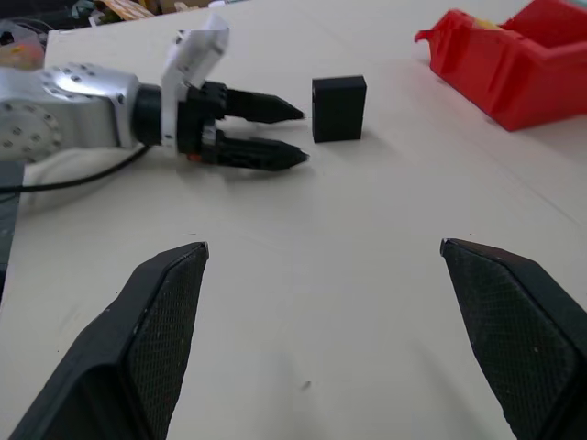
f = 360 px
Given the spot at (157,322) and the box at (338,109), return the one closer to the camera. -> the spot at (157,322)
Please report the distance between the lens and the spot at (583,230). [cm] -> ~26.9 cm
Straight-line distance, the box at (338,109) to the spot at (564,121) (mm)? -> ~238 mm
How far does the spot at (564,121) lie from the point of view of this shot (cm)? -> ~36.0 cm
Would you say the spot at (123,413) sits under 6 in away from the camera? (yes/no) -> yes
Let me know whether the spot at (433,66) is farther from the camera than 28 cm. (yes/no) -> yes
